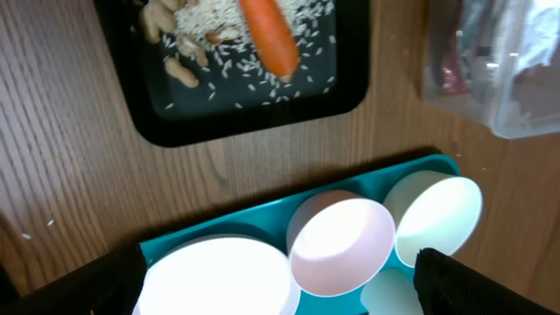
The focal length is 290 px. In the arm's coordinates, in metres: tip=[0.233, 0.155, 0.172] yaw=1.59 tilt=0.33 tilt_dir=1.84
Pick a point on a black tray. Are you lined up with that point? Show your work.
Black tray: pixel (199, 121)
Spot straight below the gripper: (222, 135)
Offset right in the image ≈ -0.016 m
Offset up in the image ≈ 0.006 m
Image right, in the arm's axes = (cos(yaw), sin(yaw)) = (cos(1.59), sin(1.59)) = (-0.019, 1.000)
Image up, in the arm's axes = (-sin(yaw), cos(yaw)) = (-1.000, -0.019)
Move = offset right * image right + offset up * image up = -0.016 * (-0.019, 1.000) + 0.006 * (-1.000, -0.019) = (-0.006, -0.016) m
Goal = tip + move = (0.233, 0.155) + (-0.006, -0.016) = (0.227, 0.139) m
Length of the move = sqrt((-0.006)^2 + (-0.016)^2) = 0.017 m
Lined up (within 0.02 m)? 0.017 < 0.02, so yes
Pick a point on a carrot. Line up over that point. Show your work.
Carrot: pixel (273, 38)
Spot straight below the gripper: (222, 135)
Offset right in the image ≈ 0.041 m
Offset up in the image ≈ 0.071 m
Image right, in the arm's axes = (cos(yaw), sin(yaw)) = (cos(1.59), sin(1.59)) = (-0.019, 1.000)
Image up, in the arm's axes = (-sin(yaw), cos(yaw)) = (-1.000, -0.019)
Move = offset right * image right + offset up * image up = 0.041 * (-0.019, 1.000) + 0.071 * (-1.000, -0.019) = (-0.072, 0.040) m
Goal = tip + move = (0.233, 0.155) + (-0.072, 0.040) = (0.161, 0.195) m
Length of the move = sqrt((-0.072)^2 + 0.040^2) = 0.082 m
Already lined up (within 0.02 m)? 0.082 >= 0.02, so no
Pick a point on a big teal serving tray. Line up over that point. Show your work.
Big teal serving tray: pixel (261, 221)
Spot straight below the gripper: (222, 135)
Offset right in the image ≈ 0.037 m
Offset up in the image ≈ -0.106 m
Image right, in the arm's axes = (cos(yaw), sin(yaw)) = (cos(1.59), sin(1.59)) = (-0.019, 1.000)
Image up, in the arm's axes = (-sin(yaw), cos(yaw)) = (-1.000, -0.019)
Move = offset right * image right + offset up * image up = 0.037 * (-0.019, 1.000) + (-0.106) * (-1.000, -0.019) = (0.105, 0.039) m
Goal = tip + move = (0.233, 0.155) + (0.105, 0.039) = (0.338, 0.194) m
Length of the move = sqrt(0.105^2 + 0.039^2) = 0.112 m
Already lined up (within 0.02 m)? 0.112 >= 0.02, so no
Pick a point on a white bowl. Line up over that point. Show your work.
White bowl: pixel (432, 201)
Spot straight below the gripper: (222, 135)
Offset right in the image ≈ 0.247 m
Offset up in the image ≈ -0.107 m
Image right, in the arm's axes = (cos(yaw), sin(yaw)) = (cos(1.59), sin(1.59)) = (-0.019, 1.000)
Image up, in the arm's axes = (-sin(yaw), cos(yaw)) = (-1.000, -0.019)
Move = offset right * image right + offset up * image up = 0.247 * (-0.019, 1.000) + (-0.107) * (-1.000, -0.019) = (0.102, 0.249) m
Goal = tip + move = (0.233, 0.155) + (0.102, 0.249) = (0.335, 0.404) m
Length of the move = sqrt(0.102^2 + 0.249^2) = 0.269 m
Already lined up (within 0.02 m)? 0.269 >= 0.02, so no
